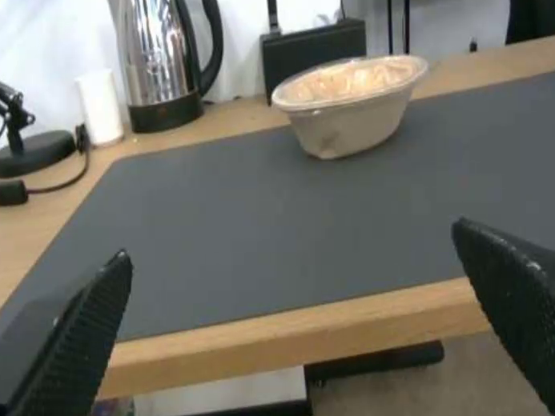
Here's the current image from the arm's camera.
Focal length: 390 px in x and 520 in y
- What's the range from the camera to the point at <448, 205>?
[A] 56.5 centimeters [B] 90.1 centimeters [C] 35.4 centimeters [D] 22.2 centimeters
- [C] 35.4 centimeters
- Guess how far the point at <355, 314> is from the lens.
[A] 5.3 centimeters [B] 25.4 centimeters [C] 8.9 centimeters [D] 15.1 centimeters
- [B] 25.4 centimeters
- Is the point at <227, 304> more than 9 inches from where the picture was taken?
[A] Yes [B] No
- [A] Yes
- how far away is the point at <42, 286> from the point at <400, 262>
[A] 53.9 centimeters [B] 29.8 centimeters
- [B] 29.8 centimeters
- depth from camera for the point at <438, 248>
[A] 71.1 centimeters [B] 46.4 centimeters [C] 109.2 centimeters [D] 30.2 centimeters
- [D] 30.2 centimeters
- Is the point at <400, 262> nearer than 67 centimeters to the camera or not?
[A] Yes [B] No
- [A] Yes
